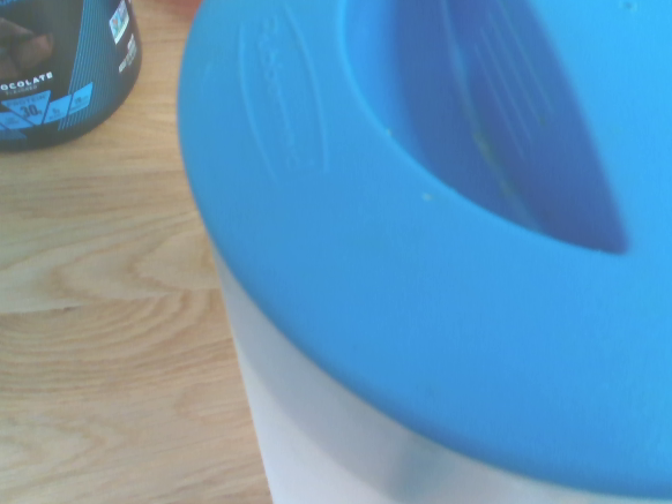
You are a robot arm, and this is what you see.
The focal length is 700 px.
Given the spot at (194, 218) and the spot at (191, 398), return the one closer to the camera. the spot at (191, 398)
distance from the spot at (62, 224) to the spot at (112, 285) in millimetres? ~45 mm
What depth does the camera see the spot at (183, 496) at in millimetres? ~293 mm
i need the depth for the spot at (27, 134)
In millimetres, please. ~363 mm
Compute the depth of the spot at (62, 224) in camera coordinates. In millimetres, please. ~355 mm
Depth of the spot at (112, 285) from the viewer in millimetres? ~340 mm
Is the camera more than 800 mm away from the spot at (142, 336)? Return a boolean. false
